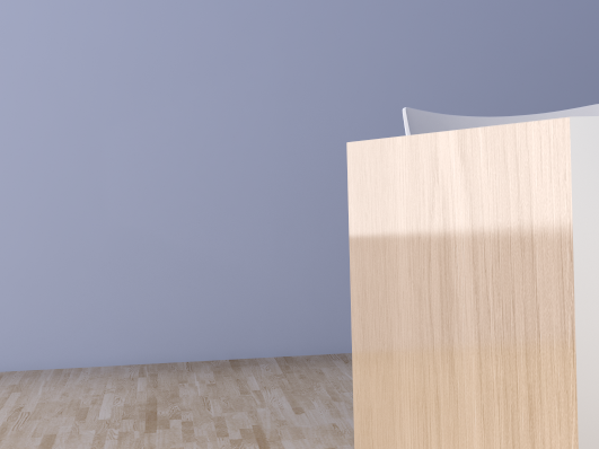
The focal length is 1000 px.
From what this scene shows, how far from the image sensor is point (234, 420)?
2709 mm

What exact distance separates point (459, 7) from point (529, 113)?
463 millimetres

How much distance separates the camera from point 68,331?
3.44 metres

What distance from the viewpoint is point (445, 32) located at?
356cm

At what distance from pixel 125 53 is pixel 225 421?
1.38 meters

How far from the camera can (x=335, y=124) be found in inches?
139

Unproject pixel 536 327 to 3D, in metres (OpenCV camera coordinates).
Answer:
(0.22, 0.09, 0.92)

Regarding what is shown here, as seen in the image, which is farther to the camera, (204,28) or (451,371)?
(204,28)

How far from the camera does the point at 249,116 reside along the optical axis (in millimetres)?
3483

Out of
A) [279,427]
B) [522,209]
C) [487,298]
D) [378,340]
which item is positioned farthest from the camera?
[279,427]

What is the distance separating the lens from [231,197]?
3493mm

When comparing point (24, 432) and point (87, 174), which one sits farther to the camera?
point (87, 174)

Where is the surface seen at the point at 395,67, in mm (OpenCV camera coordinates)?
(343, -562, 3543)

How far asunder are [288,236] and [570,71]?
120cm

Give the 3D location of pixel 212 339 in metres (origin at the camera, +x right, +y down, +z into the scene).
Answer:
(-0.30, 0.40, 3.51)

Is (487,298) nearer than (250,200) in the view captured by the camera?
Yes

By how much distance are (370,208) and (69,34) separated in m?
2.07

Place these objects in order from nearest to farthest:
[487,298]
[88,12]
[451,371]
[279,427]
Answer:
[487,298] < [451,371] < [279,427] < [88,12]

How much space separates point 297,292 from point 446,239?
7.77 feet

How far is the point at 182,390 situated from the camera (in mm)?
3068

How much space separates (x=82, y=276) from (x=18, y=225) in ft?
0.91

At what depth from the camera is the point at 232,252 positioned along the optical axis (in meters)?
3.51

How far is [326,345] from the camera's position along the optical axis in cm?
357
